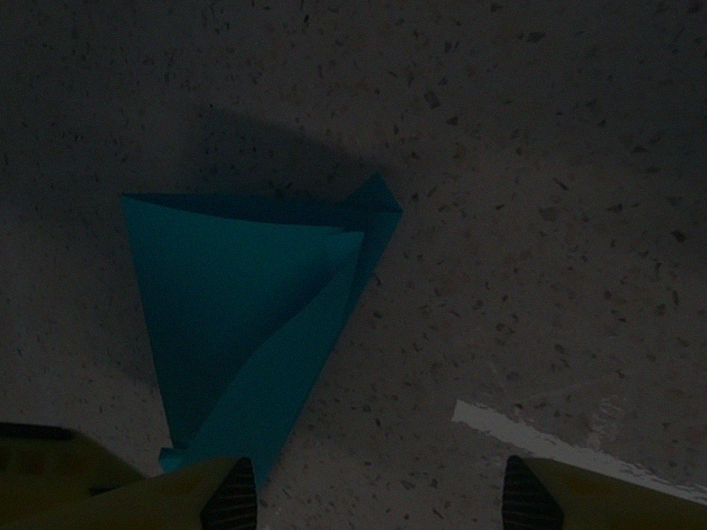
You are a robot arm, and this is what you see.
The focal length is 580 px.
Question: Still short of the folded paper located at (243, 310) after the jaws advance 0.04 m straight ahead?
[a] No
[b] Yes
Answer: b

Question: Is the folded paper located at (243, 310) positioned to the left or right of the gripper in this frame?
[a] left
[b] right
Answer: a

